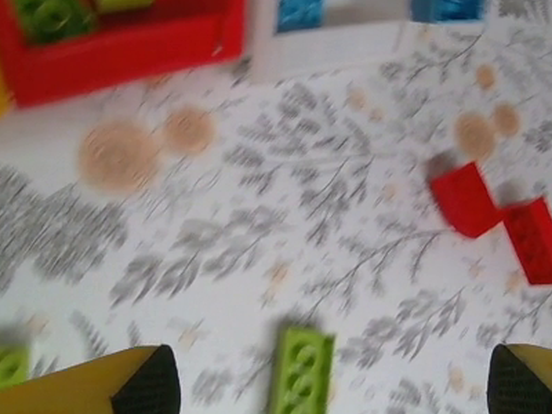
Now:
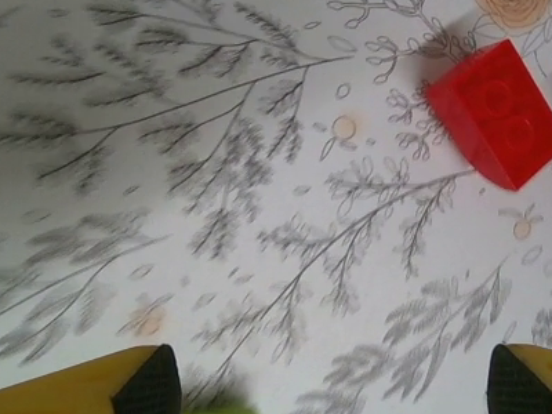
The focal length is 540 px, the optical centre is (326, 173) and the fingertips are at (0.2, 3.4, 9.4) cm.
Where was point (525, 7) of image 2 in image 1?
[480, 150]
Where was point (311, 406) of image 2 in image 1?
[354, 347]
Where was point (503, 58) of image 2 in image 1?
[470, 170]
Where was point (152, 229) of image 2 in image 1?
[289, 222]
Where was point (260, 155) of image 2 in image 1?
[345, 196]
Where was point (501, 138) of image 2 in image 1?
[469, 209]
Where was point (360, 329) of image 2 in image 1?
[385, 307]
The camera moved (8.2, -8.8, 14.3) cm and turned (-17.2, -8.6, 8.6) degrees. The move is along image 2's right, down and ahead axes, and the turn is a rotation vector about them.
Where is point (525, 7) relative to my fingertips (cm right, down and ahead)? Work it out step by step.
Same point in image 1: (480, 150)
Lens distortion: small
With the camera's turn undone = (480, 150) rotated by (17.2, 8.6, -8.6) degrees = (568, -59)
Disparity in y = -59 - 7 = -66 px
Pixels from centre = -59 - 173 = -232 px
Depth = (focal length × move down - pixels from centre × move ahead) / disparity = (540 × (-8.8) - (-232) × 14.3) / (-66) = (-4752 - (-3317.6)) / (-66) = -1434.4 / (-66) = 21.7 cm
Right of the camera = (x - centre x) × depth / focal length = (525 - 326) × 21.7 / 540 = 8.0 cm
Down from the camera = (y - centre y) × depth / focal length = (7 - 173) × 21.7 / 540 = -6.7 cm
From the fingertips = (right, down, depth) - fingertips = (8.0, -6.7, 21.7) - (0.2, 3.4, 9.4) = (7.8, -10.1, 12.3) cm
Would the fingertips close on that exact spot? no
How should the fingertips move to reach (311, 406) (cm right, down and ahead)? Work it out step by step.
Same point in image 1: (354, 347)
Lens distortion: small
With the camera's turn undone = (354, 347) rotated by (17.2, 8.6, -8.6) degrees = (447, 169)
Disparity in y = 169 - 406 = -237 px
Pixels from centre = 169 - 173 = -4 px
Depth = (focal length × move down - pixels from centre × move ahead) / disparity = (540 × (-8.8) - (-4) × 14.3) / (-237) = (-4752 - (-57.2)) / (-237) = -4694.8 / (-237) = 19.8 cm
Right of the camera = (x - centre x) × depth / focal length = (311 - 326) × 19.8 / 540 = -0.6 cm
Down from the camera = (y - centre y) × depth / focal length = (406 - 173) × 19.8 / 540 = 8.5 cm
From the fingertips = (right, down, depth) - fingertips = (-0.6, 8.5, 19.8) - (0.2, 3.4, 9.4) = (-0.8, 5.1, 10.4) cm
Would the fingertips close on that exact spot? no
